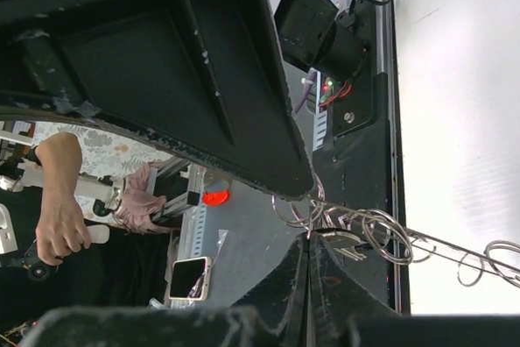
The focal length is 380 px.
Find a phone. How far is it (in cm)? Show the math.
Position in the image: (193, 270)
Endpoints: (190, 258), (190, 300)
Size in the image = 300 - 258 = 42 px
True size ≈ 8.2 cm
Distance = focal length × true size / size in the image = 380 × 8.2 / 42 = 74.2 cm
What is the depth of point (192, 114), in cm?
11.8
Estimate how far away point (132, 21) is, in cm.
10.5
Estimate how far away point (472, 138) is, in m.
0.350
